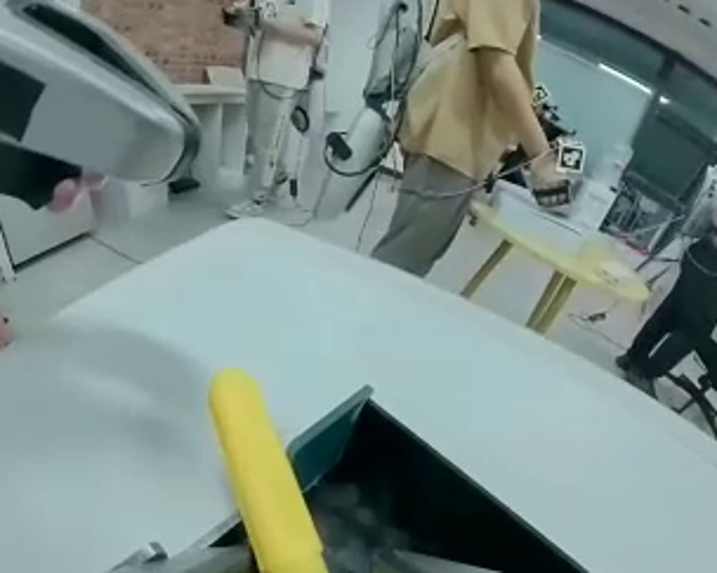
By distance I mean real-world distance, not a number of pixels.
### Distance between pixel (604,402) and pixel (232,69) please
3.642m.

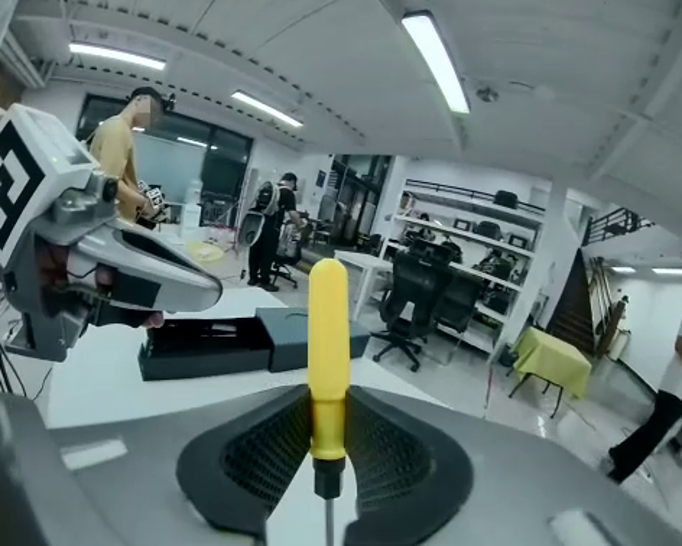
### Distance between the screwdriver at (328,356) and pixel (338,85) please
3.472m.

